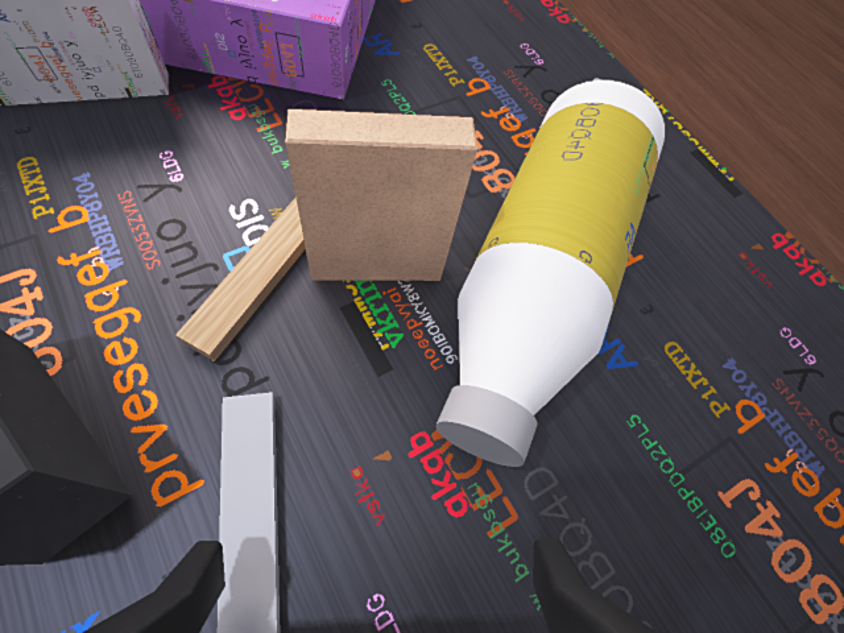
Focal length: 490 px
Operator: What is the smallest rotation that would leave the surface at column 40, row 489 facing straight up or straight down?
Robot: approx. 90 deg
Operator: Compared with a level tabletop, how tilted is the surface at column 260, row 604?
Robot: approx. 0 deg
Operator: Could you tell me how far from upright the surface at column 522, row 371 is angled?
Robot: approx. 65 deg
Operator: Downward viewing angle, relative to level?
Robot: approx. 64 deg
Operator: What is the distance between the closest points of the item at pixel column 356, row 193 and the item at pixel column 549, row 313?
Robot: approx. 1 centimetre
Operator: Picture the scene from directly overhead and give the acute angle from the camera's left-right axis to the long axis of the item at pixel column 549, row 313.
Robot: approx. 66 deg
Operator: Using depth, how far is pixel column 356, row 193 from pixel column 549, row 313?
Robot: approx. 7 centimetres
